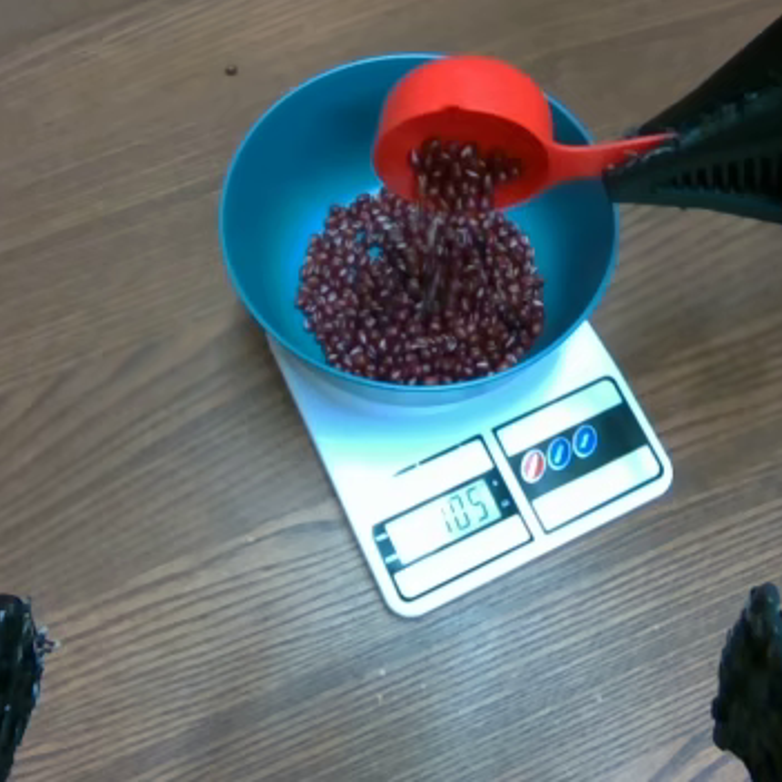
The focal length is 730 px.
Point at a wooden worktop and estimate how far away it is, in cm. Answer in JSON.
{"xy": [10, 493], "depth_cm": 36.0}
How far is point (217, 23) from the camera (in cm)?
48.2
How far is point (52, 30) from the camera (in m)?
0.480
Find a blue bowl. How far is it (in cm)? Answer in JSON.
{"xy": [268, 246], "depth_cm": 33.8}
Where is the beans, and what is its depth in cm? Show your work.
Pixel: (411, 315)
Opposite edges: (297, 297), (529, 243)
Size in the image = sqrt((529 - 297)^2 + (297 - 243)^2) = 238 px
Actual size ≈ 11.7 cm
Distance from the camera = focal length * actual size / size in the image = 730 * 11.7 / 238 = 35.9 cm
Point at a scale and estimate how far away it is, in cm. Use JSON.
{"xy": [522, 475], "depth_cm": 34.4}
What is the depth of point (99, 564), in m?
0.347
